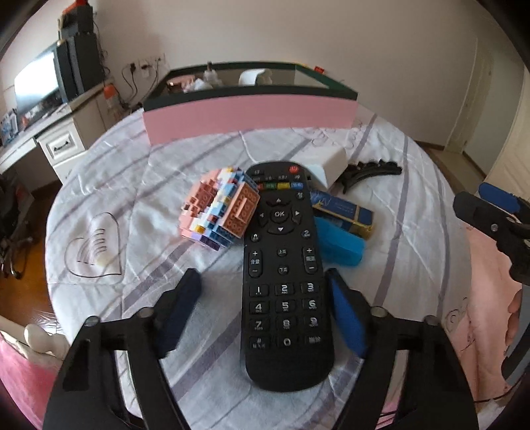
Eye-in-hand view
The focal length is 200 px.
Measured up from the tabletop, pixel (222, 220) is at 3.0 cm.
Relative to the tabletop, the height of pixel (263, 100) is 3.7 cm.
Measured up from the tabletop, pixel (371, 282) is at 0.0 cm.
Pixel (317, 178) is 1.8 cm above the tabletop.
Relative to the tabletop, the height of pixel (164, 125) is 2.1 cm.
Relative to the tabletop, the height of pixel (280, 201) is 2.2 cm.
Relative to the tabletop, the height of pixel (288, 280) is 1.8 cm.
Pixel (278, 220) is 2.1 cm above the tabletop.
